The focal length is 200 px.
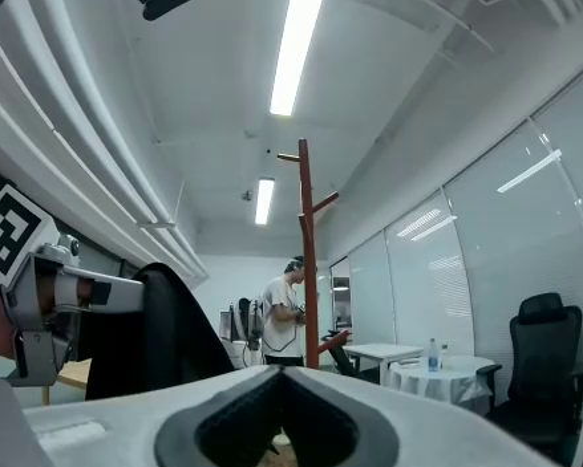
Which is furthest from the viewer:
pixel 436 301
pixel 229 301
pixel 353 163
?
pixel 229 301

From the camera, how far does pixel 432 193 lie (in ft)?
6.903

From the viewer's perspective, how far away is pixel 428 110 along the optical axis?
2.137m

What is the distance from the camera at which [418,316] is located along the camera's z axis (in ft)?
6.604

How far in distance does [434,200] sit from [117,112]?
133.87 inches

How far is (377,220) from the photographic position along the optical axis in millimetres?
3096

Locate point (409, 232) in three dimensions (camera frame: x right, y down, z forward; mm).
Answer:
(1514, -46, 2415)

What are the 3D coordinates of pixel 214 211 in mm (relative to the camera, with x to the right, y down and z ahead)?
(-1654, -507, 4206)

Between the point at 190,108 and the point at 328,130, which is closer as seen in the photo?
the point at 190,108

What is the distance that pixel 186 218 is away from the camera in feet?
12.230

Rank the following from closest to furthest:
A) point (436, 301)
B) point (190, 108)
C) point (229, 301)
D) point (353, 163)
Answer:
point (436, 301) < point (190, 108) < point (353, 163) < point (229, 301)

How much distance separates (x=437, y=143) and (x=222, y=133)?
8.521 feet

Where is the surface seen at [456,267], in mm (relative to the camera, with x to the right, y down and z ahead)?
(1647, 275, 1688)

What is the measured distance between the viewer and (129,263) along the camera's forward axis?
87.88 inches

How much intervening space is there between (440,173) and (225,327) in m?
3.704

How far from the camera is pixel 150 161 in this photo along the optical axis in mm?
2222

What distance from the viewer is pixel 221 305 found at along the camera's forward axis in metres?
3.958

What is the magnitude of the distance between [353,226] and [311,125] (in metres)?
1.995

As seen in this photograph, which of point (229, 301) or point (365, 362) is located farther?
point (229, 301)

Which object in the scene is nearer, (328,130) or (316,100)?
(316,100)

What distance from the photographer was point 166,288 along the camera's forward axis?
0.165m

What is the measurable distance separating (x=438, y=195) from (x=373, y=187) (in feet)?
4.289

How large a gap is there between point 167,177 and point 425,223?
356.8cm
